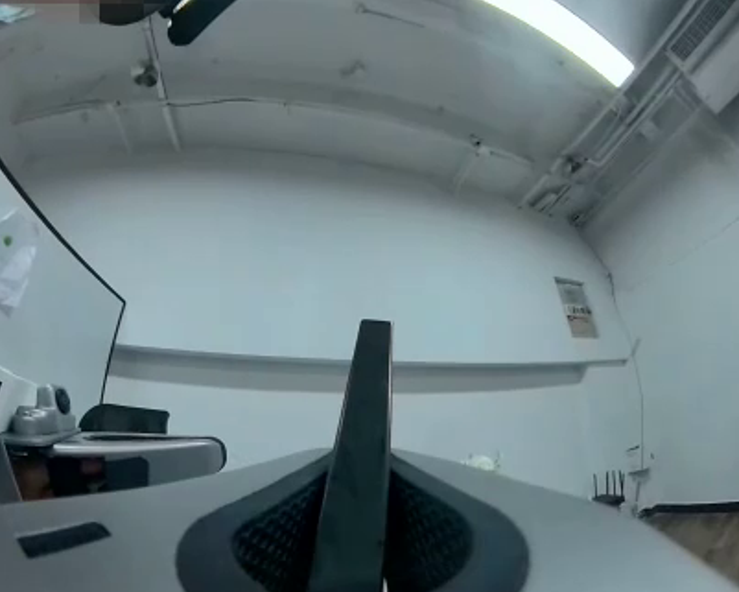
(1) Distance from the surface at (511, 71) to the surface at (292, 196)?
Solution: 1.85 m
(2) Distance from the surface at (282, 249) to the surface at (572, 445)?
Solution: 2.44 m
(3) Distance from the surface at (365, 506) to the surface at (522, 273)?
Solution: 2.34 m
(4) Check: the surface at (572, 445) nearer than 1 m to camera? (yes/no)
Solution: no
